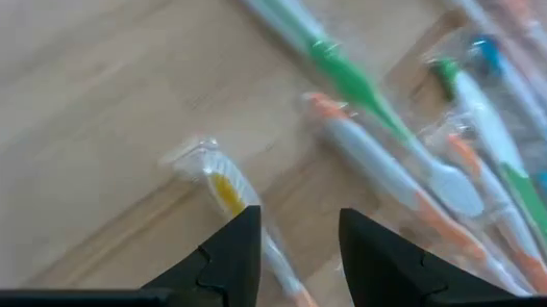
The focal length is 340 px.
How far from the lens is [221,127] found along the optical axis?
0.13m

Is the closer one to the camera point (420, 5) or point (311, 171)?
point (311, 171)

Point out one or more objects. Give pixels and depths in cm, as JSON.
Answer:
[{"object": "orange-and-white toothbrush", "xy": [235, 200], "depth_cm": 13.0}]

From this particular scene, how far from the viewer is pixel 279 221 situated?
13.6 centimetres

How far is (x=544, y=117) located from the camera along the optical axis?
7.37 inches

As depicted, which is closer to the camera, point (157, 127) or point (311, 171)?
point (157, 127)

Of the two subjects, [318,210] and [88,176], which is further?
[318,210]

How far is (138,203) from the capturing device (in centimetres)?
11.8

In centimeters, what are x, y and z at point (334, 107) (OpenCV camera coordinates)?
(2.6, -2.0, 14.6)

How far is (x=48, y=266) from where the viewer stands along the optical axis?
10.8 centimetres

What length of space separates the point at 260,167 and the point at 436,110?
9.3cm

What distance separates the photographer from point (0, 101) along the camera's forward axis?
0.10 metres

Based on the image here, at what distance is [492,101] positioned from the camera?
0.574 ft

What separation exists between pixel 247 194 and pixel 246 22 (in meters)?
0.07

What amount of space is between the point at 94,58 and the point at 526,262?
22.4 cm

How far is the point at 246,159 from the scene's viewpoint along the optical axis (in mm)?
133

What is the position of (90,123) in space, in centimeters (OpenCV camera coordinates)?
(-6.3, -1.0, 11.4)

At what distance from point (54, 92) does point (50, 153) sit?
0.02 meters
